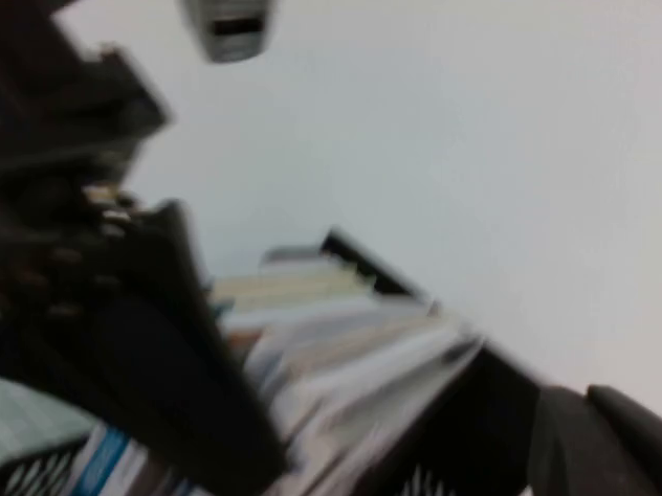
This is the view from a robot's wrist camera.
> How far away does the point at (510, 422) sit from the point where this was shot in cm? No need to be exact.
48
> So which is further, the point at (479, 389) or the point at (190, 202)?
point at (190, 202)
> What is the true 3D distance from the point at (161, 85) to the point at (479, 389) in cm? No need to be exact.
42
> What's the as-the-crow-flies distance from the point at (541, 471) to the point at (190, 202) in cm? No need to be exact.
57
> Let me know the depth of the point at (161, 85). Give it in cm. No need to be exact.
64
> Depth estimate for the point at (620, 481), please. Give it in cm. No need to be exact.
8
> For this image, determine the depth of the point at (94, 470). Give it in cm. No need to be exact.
42
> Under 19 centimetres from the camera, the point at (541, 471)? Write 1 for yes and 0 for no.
1
